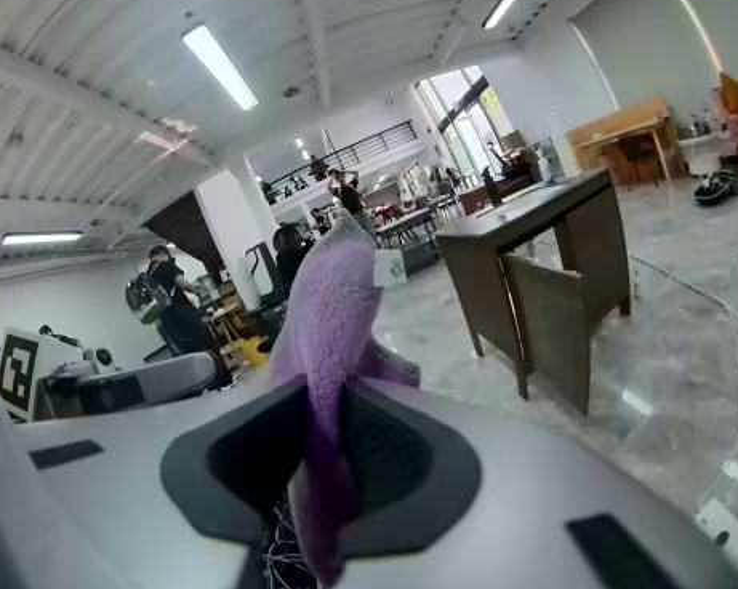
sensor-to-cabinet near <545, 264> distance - 60 cm
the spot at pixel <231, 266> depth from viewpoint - 347 cm
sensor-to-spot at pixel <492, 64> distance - 354 cm
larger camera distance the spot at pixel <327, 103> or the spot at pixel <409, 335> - the spot at pixel <327, 103>
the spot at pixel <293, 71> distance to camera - 196 cm
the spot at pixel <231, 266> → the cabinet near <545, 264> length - 395 cm
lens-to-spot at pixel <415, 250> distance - 348 cm
